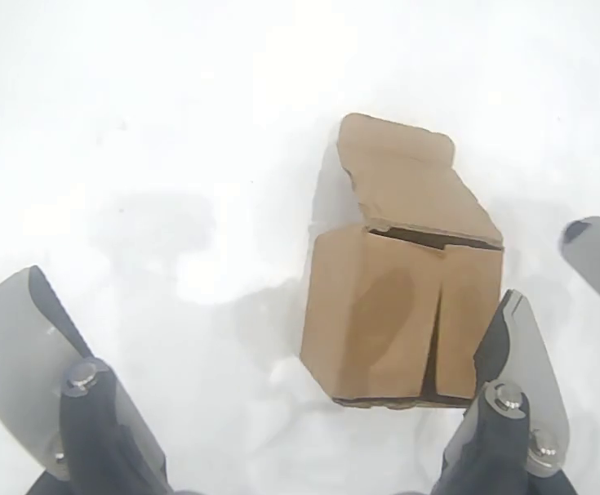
| the point at x=288, y=181 camera range | 0.252 m |
| the point at x=380, y=59 distance from viewpoint | 0.269 m |
| d(the point at x=380, y=59, the point at x=213, y=90) | 0.114 m |
| farther one between the point at x=151, y=319 and the point at x=596, y=313 | the point at x=596, y=313 |
| Euclidean the point at x=78, y=287–the point at x=596, y=313 | 0.368 m |
| sensor-to-point at x=213, y=90 distance | 0.247 m |
| real distance the point at x=151, y=319 to the point at x=387, y=72 | 0.222 m |
